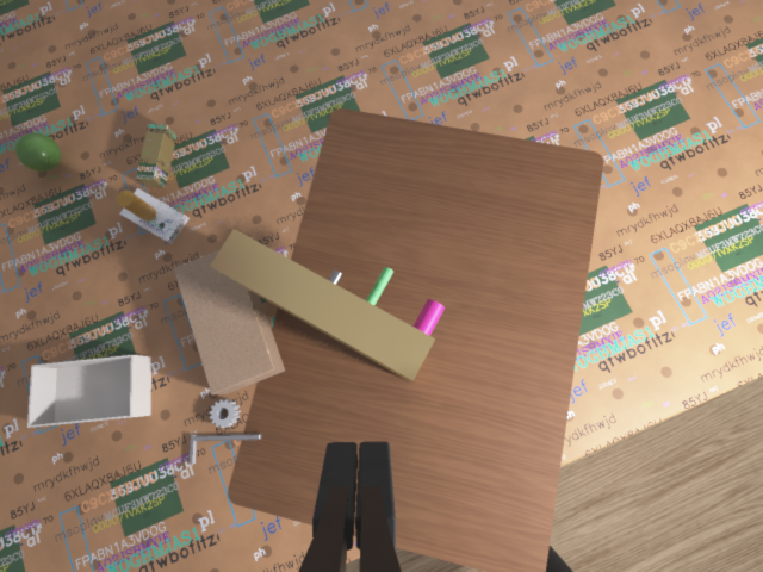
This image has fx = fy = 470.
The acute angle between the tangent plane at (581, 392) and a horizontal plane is 0°.
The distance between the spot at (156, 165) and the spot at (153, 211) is 5.2cm.
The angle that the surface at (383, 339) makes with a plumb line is 90°.
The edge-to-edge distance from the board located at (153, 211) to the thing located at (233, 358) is 4.6cm.
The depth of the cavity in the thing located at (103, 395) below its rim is 3.3cm.
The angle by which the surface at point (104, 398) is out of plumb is 90°.
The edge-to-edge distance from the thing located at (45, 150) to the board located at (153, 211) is 10.0cm.
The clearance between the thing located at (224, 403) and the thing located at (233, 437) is 0.7cm.
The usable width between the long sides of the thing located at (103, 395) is 5.7cm.
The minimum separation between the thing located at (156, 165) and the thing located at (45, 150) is 10.3cm.
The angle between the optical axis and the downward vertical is 13°.
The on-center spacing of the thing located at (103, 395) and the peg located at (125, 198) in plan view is 19.7cm.
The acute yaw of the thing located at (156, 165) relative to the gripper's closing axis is 83°.
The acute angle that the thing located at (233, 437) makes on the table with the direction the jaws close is 1°.
